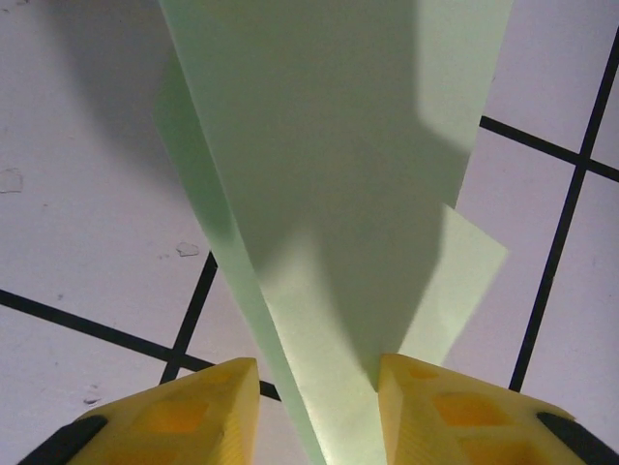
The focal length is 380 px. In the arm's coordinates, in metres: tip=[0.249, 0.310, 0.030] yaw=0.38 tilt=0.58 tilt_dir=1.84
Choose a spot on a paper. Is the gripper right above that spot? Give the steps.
Paper: at (338, 174)
Going straight down, the gripper lands at: (313, 365)
Error right in the image ≈ 0.009 m
Error up in the image ≈ 0.055 m
Image right, in the arm's axes = (cos(yaw), sin(yaw)) = (cos(0.38), sin(0.38)) = (0.929, 0.371)
Image up, in the arm's axes = (-sin(yaw), cos(yaw)) = (-0.371, 0.929)
Move = error right × image right + error up × image up = 0.009 × (0.929, 0.371) + 0.055 × (-0.371, 0.929) = (-0.012, 0.054) m
Target = tip + move = (0.249, 0.310) + (-0.012, 0.054) = (0.237, 0.364) m
Length of the move = √((-0.012)² + 0.054²) = 0.055 m
Lined up (within 0.02 m)? 0.055 ≥ 0.02, so no
